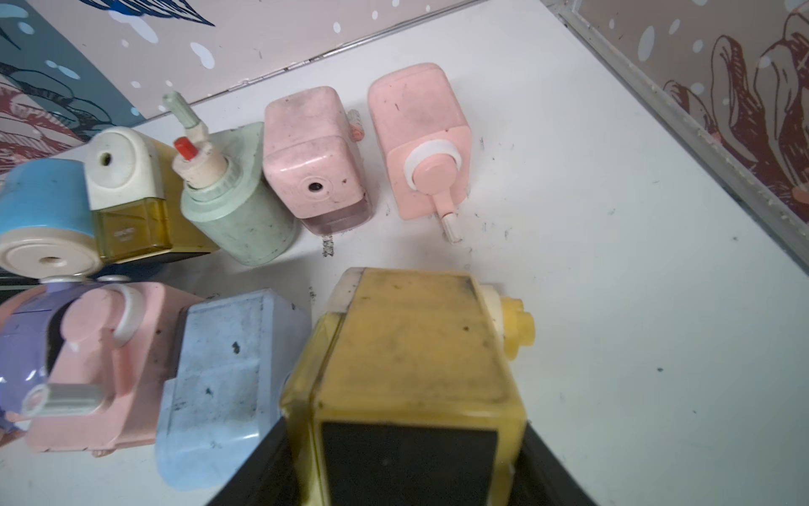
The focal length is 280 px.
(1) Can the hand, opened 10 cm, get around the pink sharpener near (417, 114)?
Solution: Yes
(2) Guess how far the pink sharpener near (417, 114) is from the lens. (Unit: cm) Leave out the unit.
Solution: 16.9
